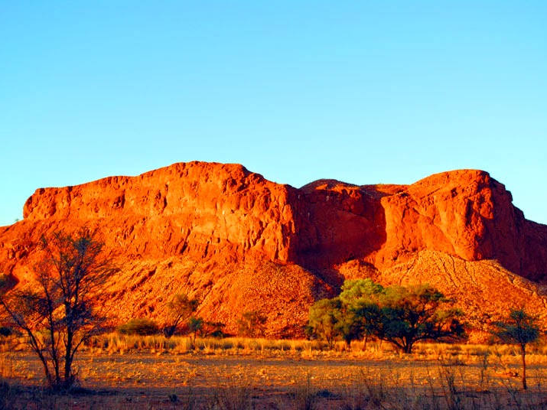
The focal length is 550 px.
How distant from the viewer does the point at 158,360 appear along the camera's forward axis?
23510 millimetres

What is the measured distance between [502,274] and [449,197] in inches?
476

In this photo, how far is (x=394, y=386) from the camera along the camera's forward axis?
566 inches

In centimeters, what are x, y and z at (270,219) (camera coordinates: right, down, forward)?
(-38, 182, 6669)

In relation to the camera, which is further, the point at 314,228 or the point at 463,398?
the point at 314,228

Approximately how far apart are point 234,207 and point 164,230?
442 inches

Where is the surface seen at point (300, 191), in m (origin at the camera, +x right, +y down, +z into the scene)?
(3.50, -1.75, 71.62)

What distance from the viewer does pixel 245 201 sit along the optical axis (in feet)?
226

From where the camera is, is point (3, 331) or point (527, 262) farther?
point (527, 262)

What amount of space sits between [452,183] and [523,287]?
17.5 metres

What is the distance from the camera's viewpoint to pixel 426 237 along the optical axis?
6665cm

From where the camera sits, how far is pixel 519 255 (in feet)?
219

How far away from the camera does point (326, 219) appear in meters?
70.5

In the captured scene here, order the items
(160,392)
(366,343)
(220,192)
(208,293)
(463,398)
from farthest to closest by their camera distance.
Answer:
(220,192) → (208,293) → (366,343) → (160,392) → (463,398)

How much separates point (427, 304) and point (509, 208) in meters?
36.7

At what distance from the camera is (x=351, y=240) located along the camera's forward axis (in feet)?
229

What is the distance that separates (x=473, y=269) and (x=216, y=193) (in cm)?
3281

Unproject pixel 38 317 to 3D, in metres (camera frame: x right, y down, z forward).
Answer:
(-6.44, 3.08, 15.04)

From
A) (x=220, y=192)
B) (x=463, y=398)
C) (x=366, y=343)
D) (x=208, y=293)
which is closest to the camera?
(x=463, y=398)

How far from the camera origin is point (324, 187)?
248ft

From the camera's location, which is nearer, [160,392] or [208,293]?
[160,392]

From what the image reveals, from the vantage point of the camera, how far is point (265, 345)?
35844 mm

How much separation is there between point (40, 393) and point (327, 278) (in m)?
53.0
